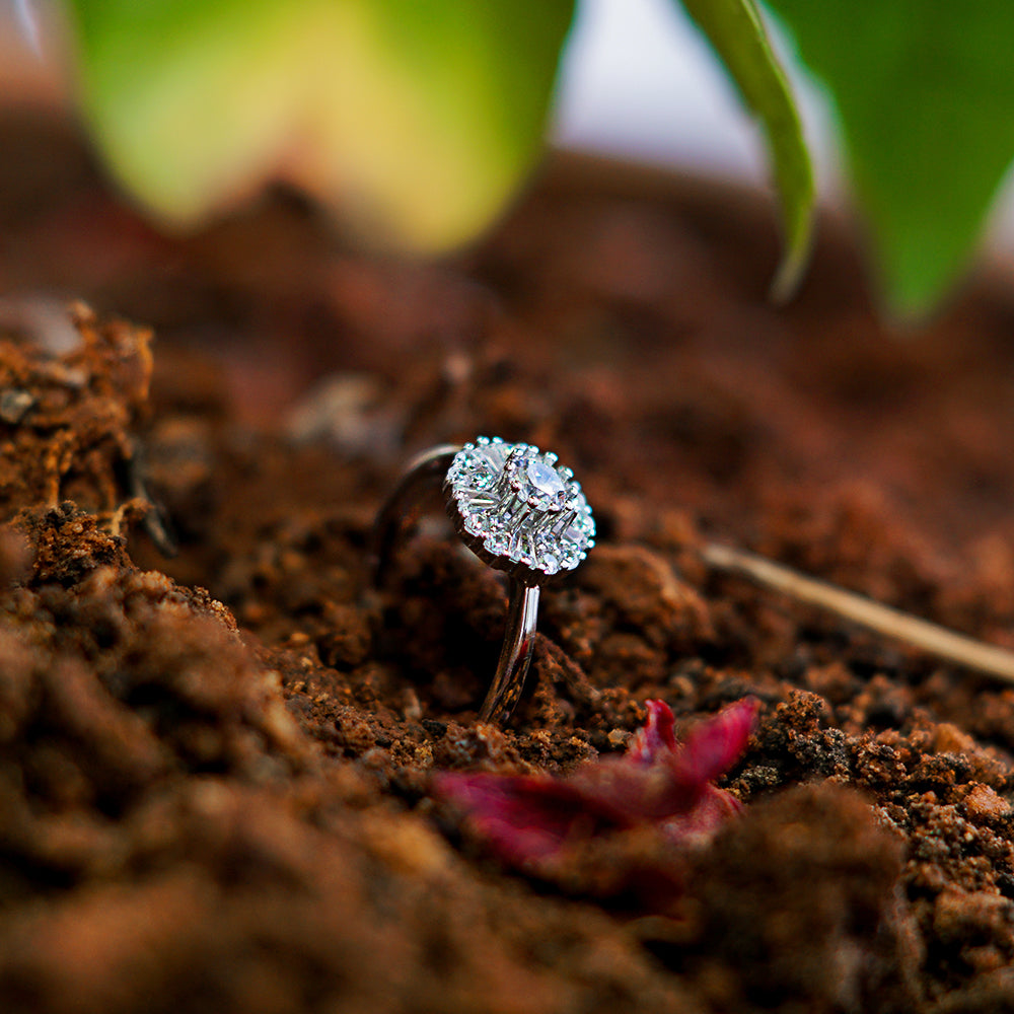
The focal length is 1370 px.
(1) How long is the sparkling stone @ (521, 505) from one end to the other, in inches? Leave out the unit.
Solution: 0.4
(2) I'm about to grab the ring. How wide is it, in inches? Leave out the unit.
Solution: 0.7
